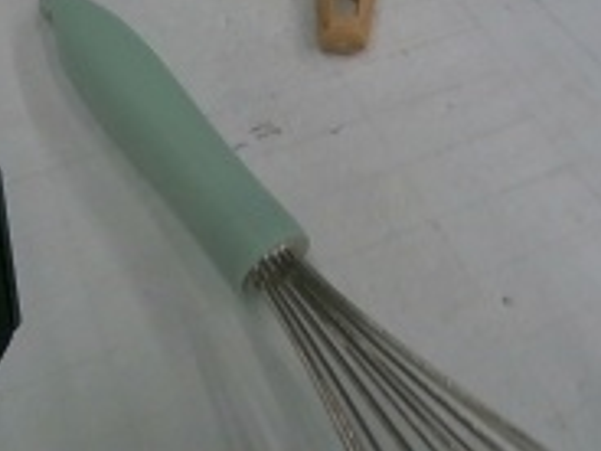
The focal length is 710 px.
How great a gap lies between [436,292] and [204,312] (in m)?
0.061

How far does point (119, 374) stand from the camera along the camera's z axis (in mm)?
175

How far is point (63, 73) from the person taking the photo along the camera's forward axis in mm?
221

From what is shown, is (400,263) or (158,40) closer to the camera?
(400,263)

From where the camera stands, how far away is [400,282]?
192 millimetres

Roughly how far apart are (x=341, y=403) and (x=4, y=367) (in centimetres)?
8.3

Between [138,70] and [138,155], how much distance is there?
2.8 centimetres

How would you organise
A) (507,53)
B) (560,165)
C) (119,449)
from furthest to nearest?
1. (507,53)
2. (560,165)
3. (119,449)

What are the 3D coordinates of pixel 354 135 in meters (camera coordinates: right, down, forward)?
(0.016, -0.027, 0.215)

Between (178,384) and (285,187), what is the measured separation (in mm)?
63

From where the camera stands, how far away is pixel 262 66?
22.6cm

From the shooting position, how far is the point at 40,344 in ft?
0.582

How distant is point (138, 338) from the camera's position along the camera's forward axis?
18.0cm

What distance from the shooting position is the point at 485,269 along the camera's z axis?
19.6cm

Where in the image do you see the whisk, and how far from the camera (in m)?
(174, 125), 0.194 m

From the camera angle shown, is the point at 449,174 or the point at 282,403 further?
the point at 449,174

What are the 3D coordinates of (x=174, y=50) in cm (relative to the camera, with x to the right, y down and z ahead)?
(-4.1, -5.8, 22.8)

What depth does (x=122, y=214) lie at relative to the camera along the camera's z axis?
0.197 metres
